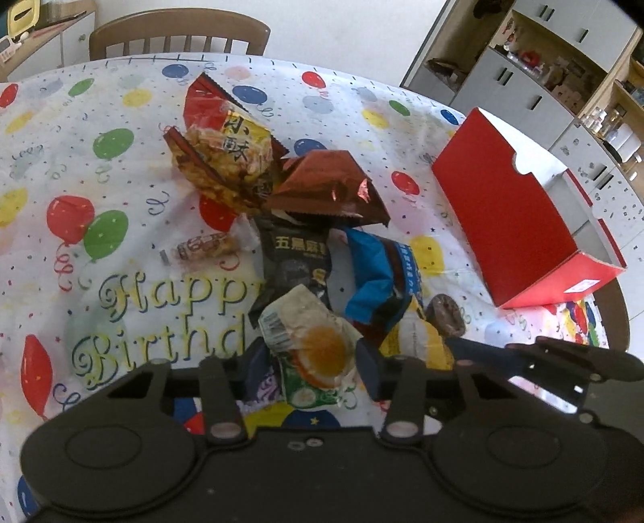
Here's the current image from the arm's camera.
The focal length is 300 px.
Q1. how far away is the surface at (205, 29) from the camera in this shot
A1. 499 mm

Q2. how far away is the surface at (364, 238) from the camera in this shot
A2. 203 mm

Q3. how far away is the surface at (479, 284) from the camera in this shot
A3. 264 mm

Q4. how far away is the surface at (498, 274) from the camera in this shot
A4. 258 mm

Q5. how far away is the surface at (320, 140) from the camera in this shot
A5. 306 mm

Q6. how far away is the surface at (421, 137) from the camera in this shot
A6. 396 mm

